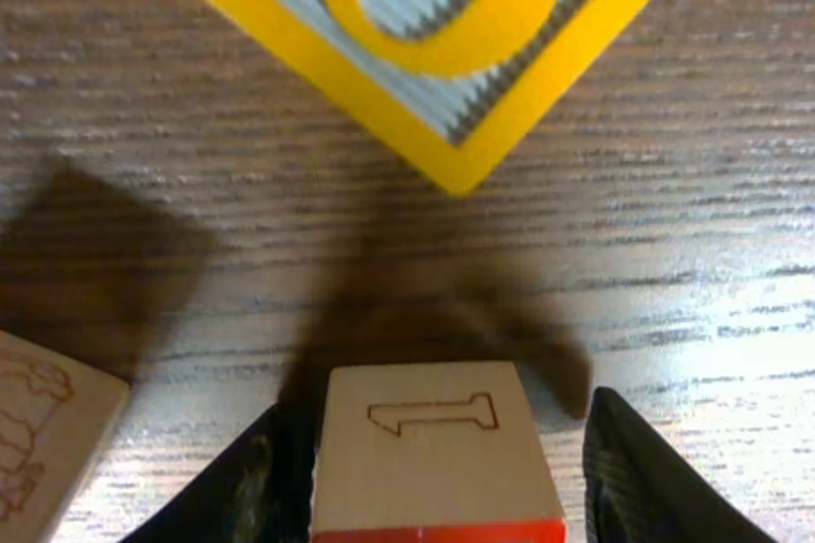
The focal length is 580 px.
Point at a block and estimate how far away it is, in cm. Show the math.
Pixel: (432, 479)
Edges: (319, 455), (543, 455)
Size in the image = 543 - 319 = 224 px
True size ~ 2.9 cm
Depth = focal length * true size / size in the image = 580 * 2.9 / 224 = 7.5 cm
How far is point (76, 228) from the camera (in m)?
0.083
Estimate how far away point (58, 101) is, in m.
0.076
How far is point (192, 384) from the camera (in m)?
0.094
